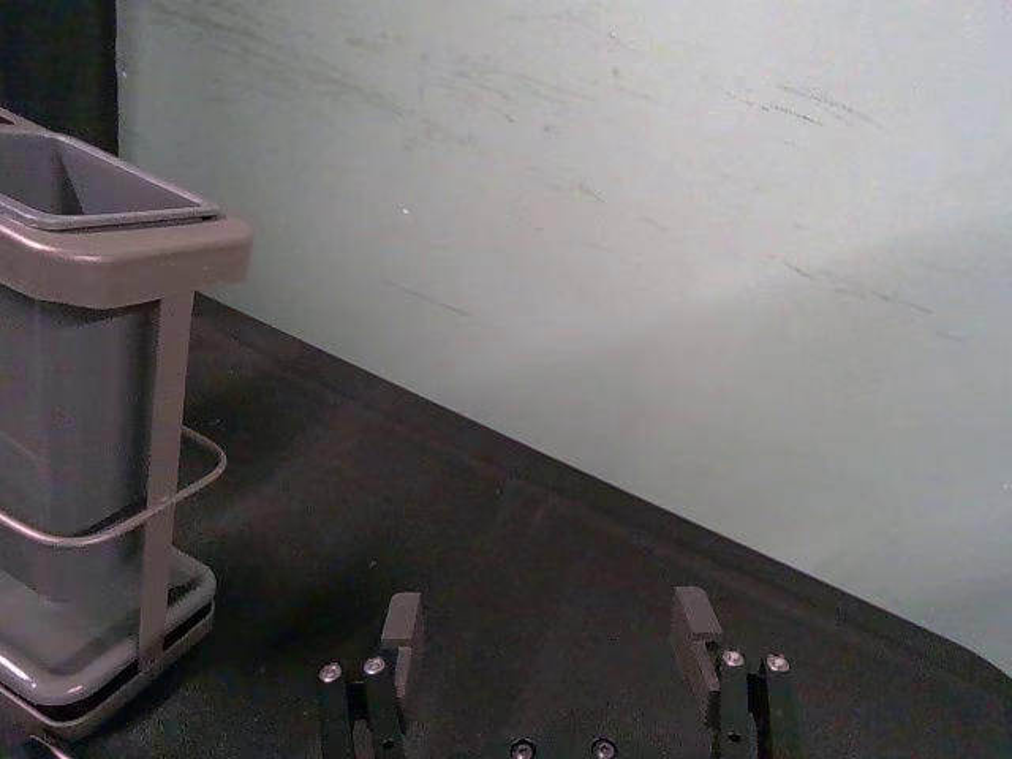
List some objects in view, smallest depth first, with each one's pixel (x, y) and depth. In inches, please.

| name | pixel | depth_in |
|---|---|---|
| gray bin holder rack | [103, 261] | 5.0 |
| gray plastic bin | [75, 388] | 5.9 |
| gray plastic bin | [46, 181] | 7.1 |

